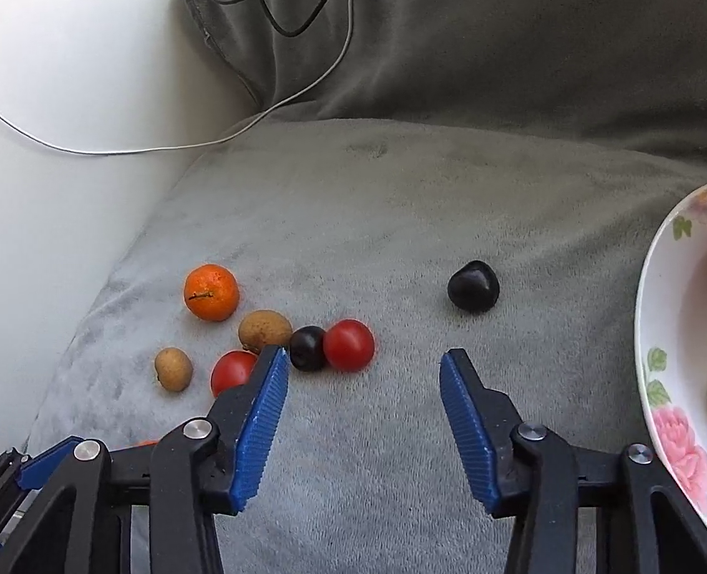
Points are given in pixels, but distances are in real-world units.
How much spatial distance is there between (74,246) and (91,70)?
175 millimetres

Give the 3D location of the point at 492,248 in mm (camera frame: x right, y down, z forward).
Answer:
(74, -20, 195)

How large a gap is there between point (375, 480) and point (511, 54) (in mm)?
265

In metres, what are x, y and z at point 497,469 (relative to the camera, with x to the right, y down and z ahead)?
(0.029, 0.038, 0.069)

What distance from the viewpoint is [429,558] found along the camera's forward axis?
0.418ft

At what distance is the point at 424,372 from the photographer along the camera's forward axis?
176 millimetres

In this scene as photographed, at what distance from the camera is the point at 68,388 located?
0.904 ft

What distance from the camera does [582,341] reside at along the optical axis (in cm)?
15.1

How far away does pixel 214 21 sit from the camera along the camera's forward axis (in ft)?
0.993

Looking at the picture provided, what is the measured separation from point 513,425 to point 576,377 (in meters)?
0.089

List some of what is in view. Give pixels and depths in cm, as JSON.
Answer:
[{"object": "lone plum", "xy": [473, 285], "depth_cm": 17.3}, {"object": "floral plate", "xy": [670, 364], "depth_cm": 11.0}, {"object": "red tomato", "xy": [349, 344], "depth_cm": 18.1}]

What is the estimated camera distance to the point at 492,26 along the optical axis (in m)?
0.196

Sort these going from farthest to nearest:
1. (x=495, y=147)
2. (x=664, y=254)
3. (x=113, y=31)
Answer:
(x=113, y=31) > (x=495, y=147) > (x=664, y=254)

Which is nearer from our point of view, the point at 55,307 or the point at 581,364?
the point at 581,364

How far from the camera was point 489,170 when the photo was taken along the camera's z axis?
0.729 ft

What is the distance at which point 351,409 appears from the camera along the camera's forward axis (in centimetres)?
18.0

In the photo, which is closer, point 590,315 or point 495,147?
point 590,315

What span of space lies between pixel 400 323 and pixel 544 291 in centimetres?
7.4
